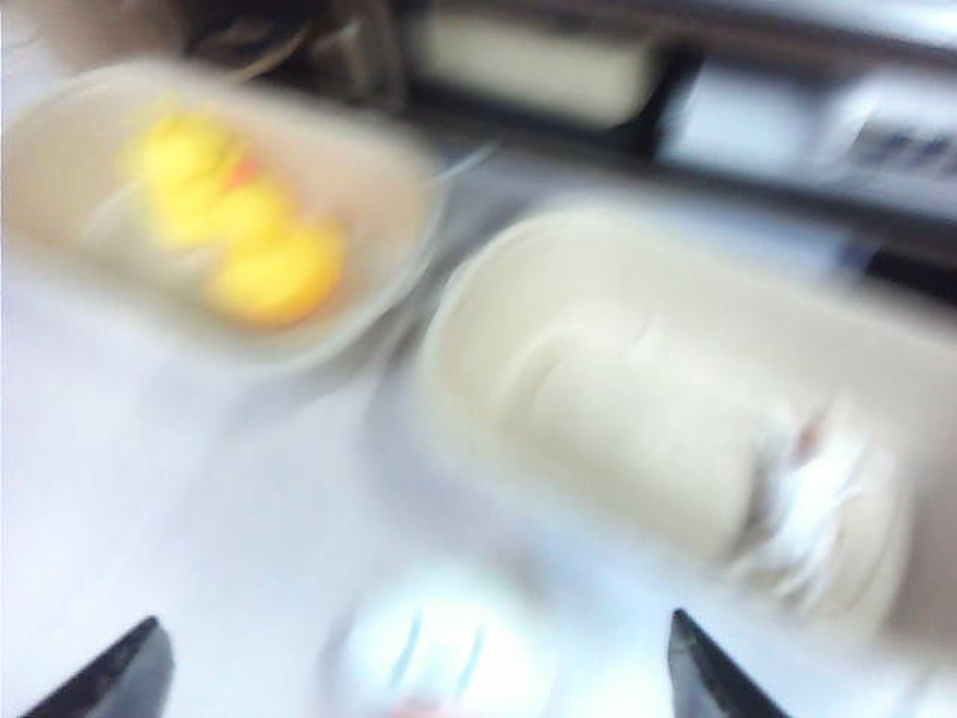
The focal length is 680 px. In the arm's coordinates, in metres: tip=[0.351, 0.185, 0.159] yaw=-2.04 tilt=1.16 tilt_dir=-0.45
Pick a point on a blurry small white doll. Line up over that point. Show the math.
Blurry small white doll: at (815, 501)
Where the gripper would land: below the picture
Offset right in the picture ≈ 0.109 m
Offset up in the picture ≈ 0.068 m
Picture right, in the arm's axes = (cos(yaw), sin(yaw)) = (cos(-2.04), sin(-2.04)) = (-0.452, -0.892)
Picture up, in the arm's axes = (-sin(yaw), cos(yaw)) = (0.892, -0.452)
Move = offset right × picture right + offset up × picture up = 0.109 × (-0.452, -0.892) + 0.068 × (0.892, -0.452) = (0.011, -0.128) m
Goal = tip + move = (0.351, 0.185) + (0.011, -0.128) = (0.362, 0.057) m
Distance to move = √(0.011² + (-0.128)²) = 0.128 m
Already lined up (within 0.02 m)? 0.128 ≥ 0.02, so no
